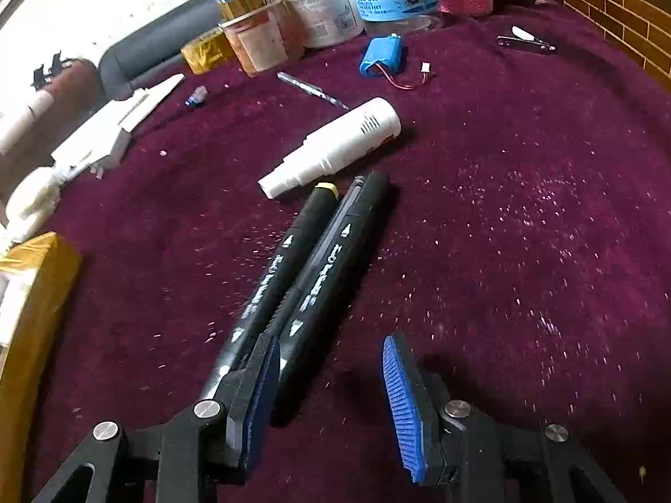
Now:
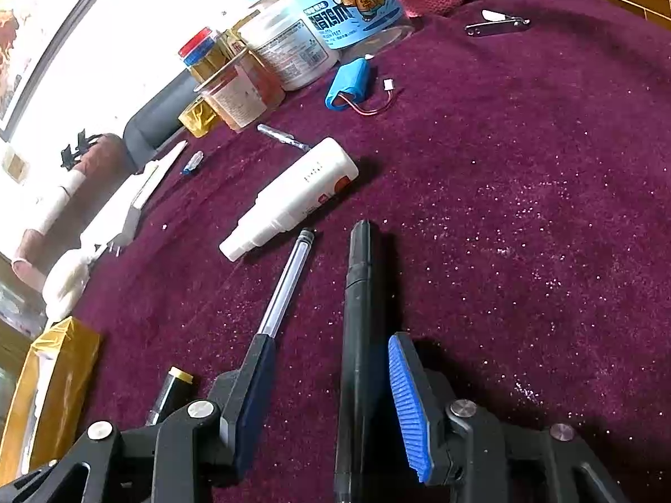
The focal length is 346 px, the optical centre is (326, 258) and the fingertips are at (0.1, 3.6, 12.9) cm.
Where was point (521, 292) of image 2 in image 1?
[542, 254]
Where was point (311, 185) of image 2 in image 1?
[364, 136]
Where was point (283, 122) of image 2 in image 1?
[307, 76]
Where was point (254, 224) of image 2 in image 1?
[299, 162]
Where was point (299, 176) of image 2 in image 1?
[352, 125]
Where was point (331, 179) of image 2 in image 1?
[380, 135]
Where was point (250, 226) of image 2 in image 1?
[295, 163]
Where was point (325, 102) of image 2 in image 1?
[359, 68]
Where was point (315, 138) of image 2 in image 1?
[348, 97]
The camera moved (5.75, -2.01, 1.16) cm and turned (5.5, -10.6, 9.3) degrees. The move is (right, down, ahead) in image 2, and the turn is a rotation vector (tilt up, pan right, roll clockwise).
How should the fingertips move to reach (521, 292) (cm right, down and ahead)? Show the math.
In image 1: (542, 254)
Lens distortion: too large to triangulate
Depth ≈ 11.0 cm
Right of the camera ≈ 7.0 cm
Down from the camera ≈ 1.2 cm
From the fingertips = (right, down, depth) - fingertips = (7.0, 1.2, 11.0) - (0.1, 3.6, 12.9) = (6.9, -2.4, -1.9) cm
Between the fingers? no
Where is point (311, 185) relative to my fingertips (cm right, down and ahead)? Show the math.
In image 1: (364, 136)
Lens distortion: small
With the camera's turn undone = (364, 136) rotated by (-5.5, 10.6, -9.3) degrees = (410, 159)
Parallax in x = 410 - 311 = 99 px
Pixels from centre = 410 - 326 = 84 px
Depth = (focal length × move right - pixels from centre × move ahead) / parallax = (346 × 5.75 - 84 × 1.16) / 99 = (1989.5 - 97.44) / 99 = 1892.06 / 99 = 19.1 cm
Right of the camera = (x - centre x) × depth / focal length = (311 - 326) × 19.1 / 346 = -0.8 cm
Down from the camera = (y - centre y) × depth / focal length = (185 - 258) × 19.1 / 346 = -4.0 cm
From the fingertips = (right, down, depth) - fingertips = (-0.8, -4.0, 19.1) - (0.1, 3.6, 12.9) = (-0.9, -7.6, 6.2) cm
Between the fingers? no
